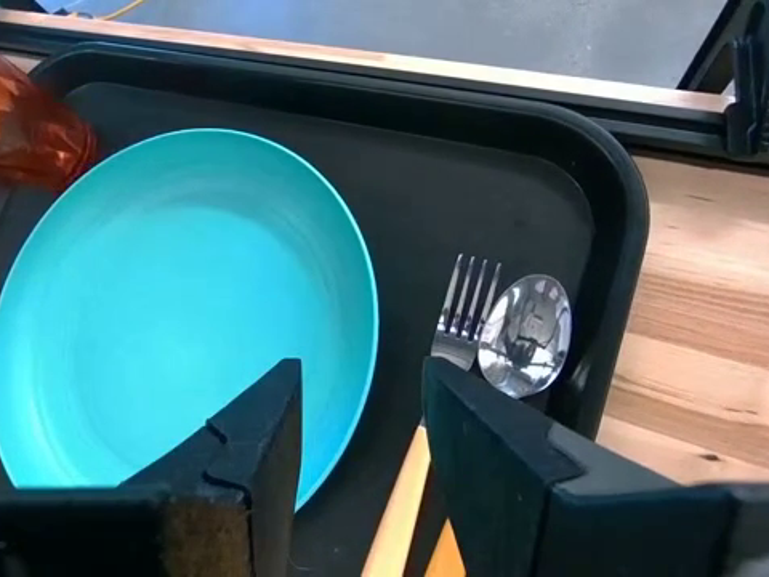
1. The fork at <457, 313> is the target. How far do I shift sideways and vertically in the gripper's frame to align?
Move 6.5 cm to the right and 5.5 cm down.
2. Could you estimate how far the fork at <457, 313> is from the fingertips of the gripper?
Around 18.4 cm, I'd say.
